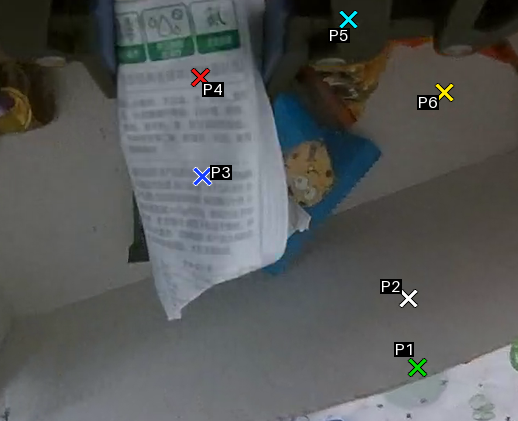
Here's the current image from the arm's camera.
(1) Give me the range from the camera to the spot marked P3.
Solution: 5.6 in
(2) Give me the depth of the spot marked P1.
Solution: 6.8 in
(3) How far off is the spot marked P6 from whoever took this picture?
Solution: 9.4 in
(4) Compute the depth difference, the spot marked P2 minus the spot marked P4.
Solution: 2.6 in
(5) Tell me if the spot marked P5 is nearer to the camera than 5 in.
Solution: yes
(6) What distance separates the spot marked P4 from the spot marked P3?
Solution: 1.0 in
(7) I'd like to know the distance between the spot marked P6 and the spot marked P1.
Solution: 4.8 in
